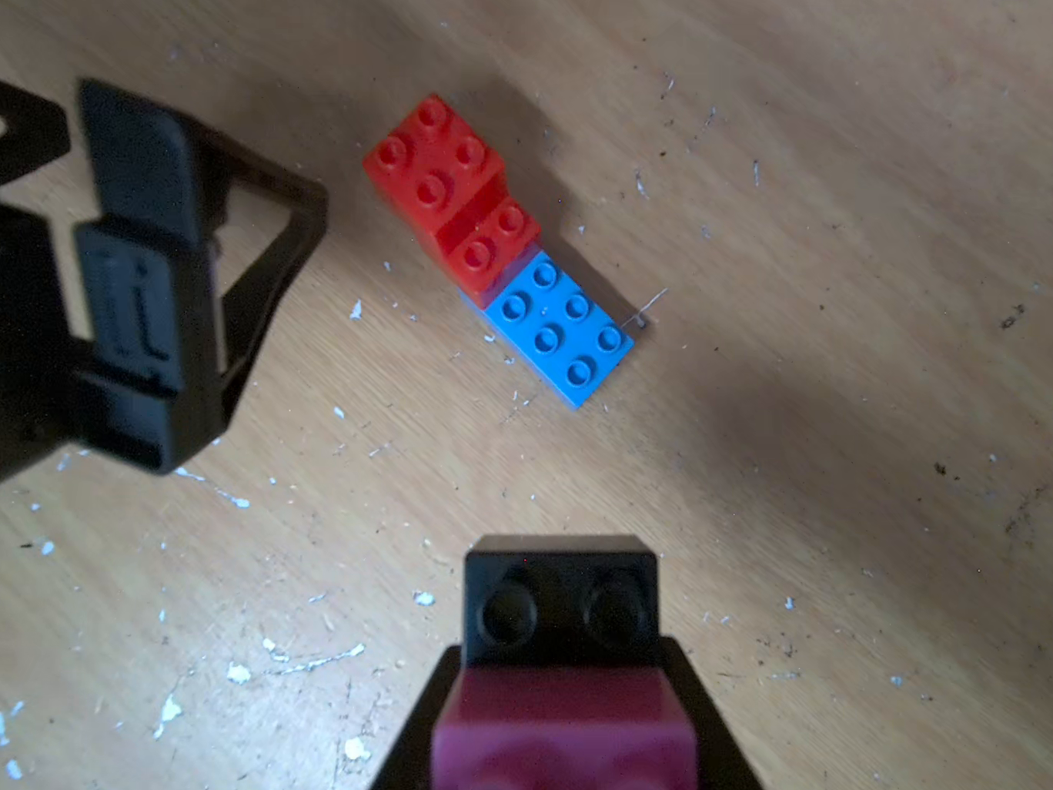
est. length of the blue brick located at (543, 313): 4.7 cm
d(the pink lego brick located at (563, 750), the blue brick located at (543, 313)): 13.8 cm
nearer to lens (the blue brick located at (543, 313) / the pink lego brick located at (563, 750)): the pink lego brick
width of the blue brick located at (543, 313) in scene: 3.1 cm
